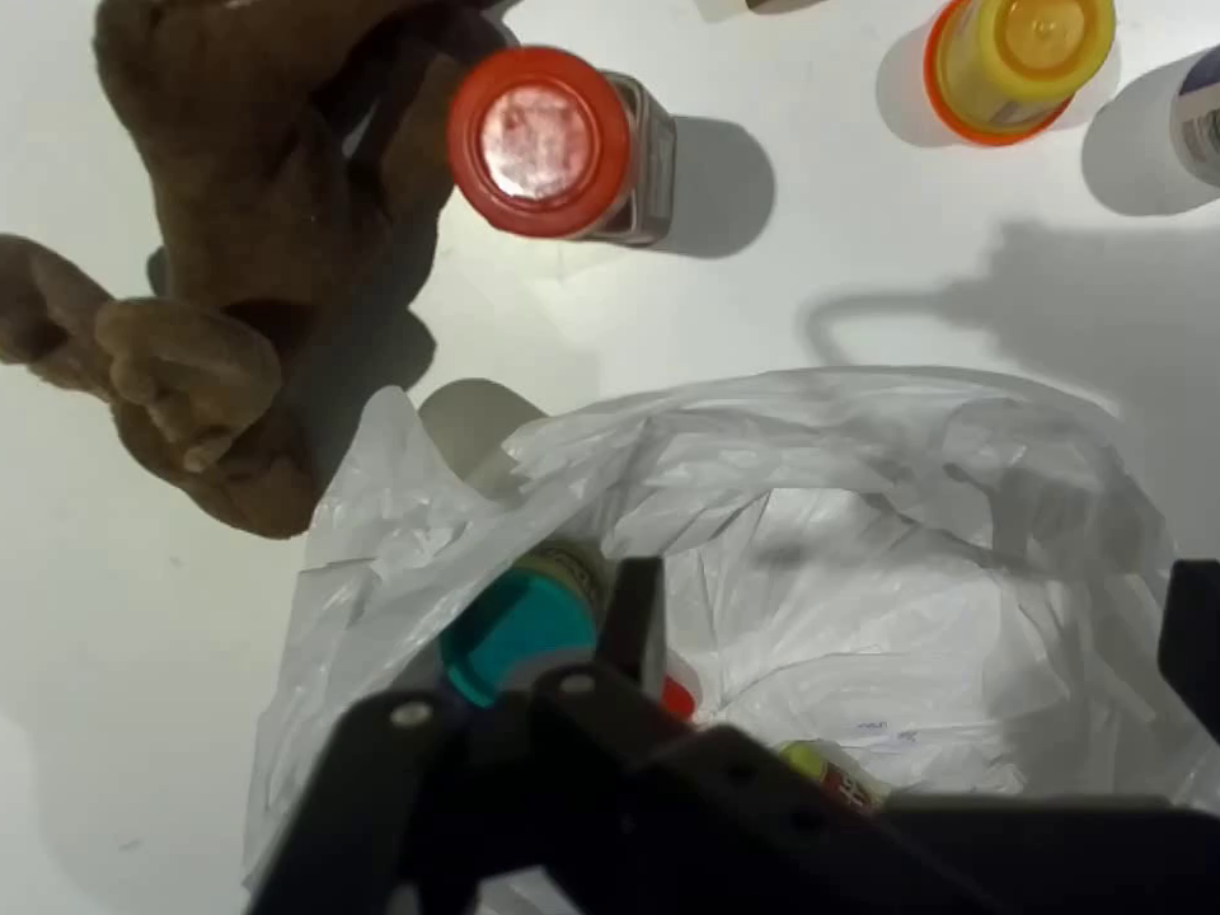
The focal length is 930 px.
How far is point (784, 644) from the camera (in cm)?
35.6
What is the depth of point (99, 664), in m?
0.375
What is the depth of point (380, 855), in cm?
8.6
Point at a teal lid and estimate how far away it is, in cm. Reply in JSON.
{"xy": [526, 620], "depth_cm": 30.5}
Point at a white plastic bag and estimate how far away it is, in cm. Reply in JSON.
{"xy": [905, 531], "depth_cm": 34.3}
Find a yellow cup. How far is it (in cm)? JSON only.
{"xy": [1018, 52], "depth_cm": 26.3}
